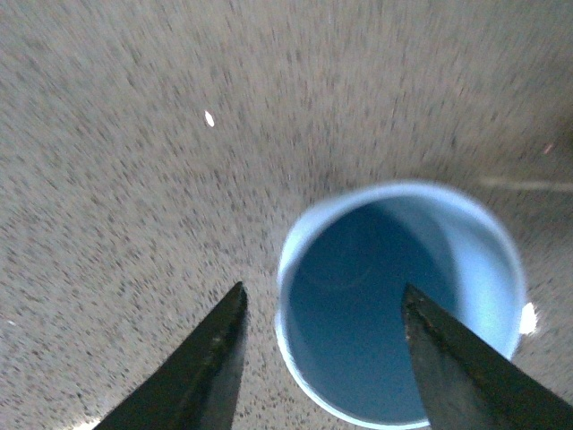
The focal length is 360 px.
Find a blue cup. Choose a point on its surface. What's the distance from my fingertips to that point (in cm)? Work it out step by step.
Where the fingertips would meet: pixel (317, 295), depth ≈ 10.2 cm
Blue cup: pixel (448, 257), depth ≈ 12.9 cm
Forward = object depth - fingertip depth = 12.9 - 10.2 = 2.7 cm
Right of the fingertips ≈ 5.0 cm
Down from the fingertips ≈ -0.8 cm
Total distance = √(forward² + right² + down²) = √(2.7² + 5.0² + (-0.8)²) = 5.7 cm
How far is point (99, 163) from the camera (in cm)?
19.8
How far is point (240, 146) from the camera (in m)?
0.20
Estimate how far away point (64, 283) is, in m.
0.20
